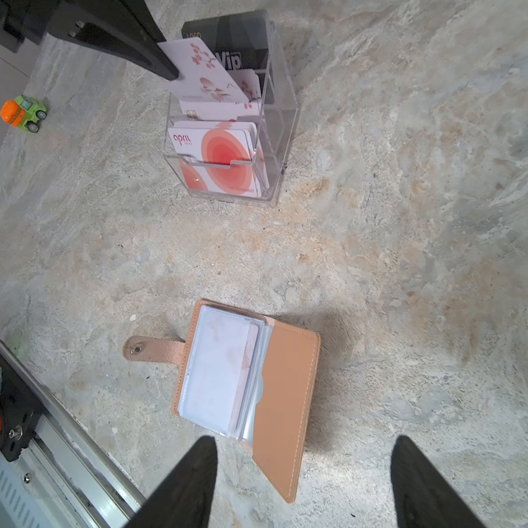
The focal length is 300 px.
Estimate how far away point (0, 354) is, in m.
0.41
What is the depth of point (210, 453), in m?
0.09
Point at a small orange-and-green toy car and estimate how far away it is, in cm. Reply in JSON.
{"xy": [23, 112], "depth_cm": 44.7}
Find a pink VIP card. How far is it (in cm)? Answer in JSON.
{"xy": [205, 83], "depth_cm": 23.6}
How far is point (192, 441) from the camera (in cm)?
27.9
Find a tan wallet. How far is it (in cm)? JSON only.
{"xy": [291, 361], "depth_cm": 21.7}
